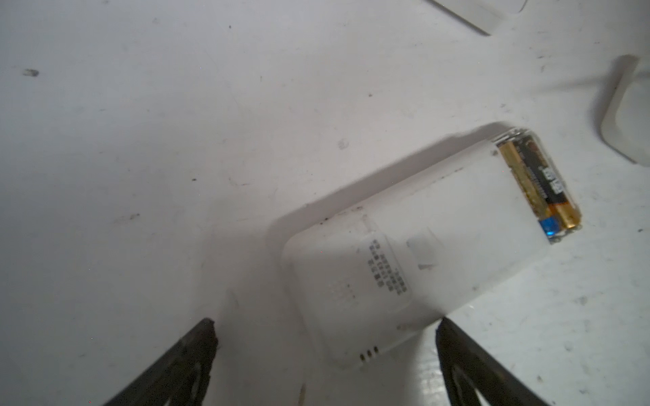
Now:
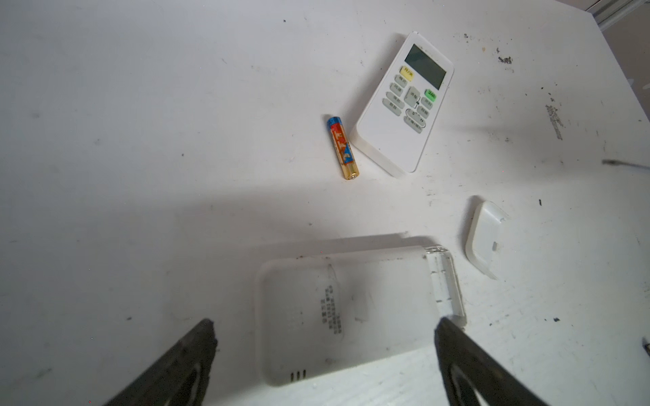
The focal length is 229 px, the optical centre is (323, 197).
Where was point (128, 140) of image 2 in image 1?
[180, 16]
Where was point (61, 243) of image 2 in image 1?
[136, 111]
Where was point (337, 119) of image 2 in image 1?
out of view
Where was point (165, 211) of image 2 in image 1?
[217, 83]
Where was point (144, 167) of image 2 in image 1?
[195, 41]
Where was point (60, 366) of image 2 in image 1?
[146, 212]
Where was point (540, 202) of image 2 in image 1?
out of view
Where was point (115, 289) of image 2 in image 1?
[181, 153]
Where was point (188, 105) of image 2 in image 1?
out of view
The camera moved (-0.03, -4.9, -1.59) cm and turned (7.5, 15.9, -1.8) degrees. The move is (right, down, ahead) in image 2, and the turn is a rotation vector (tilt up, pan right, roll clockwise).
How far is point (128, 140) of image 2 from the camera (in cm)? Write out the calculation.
Match in image 1: (180, 16)
Lens distortion: small, but non-square pixels can throw off triangulation
Depth ≈ 12.3 cm
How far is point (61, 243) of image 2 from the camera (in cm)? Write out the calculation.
Match in image 1: (136, 111)
Lens distortion: small
With the camera's turn undone = (136, 111) rotated by (-7.5, -15.9, 1.8) degrees = (14, 113)
Disparity in y = 113 − 243 = -130 px
Pixels from centre = 113 − 197 = -84 px
Depth = (focal length × move down − pixels from centre × move ahead) / disparity = (229 × (-4.9) − (-84) × (-1.59)) / (-130) = (-1122.1 − 133.56) / (-130) = -1255.66 / (-130) = 9.7 cm
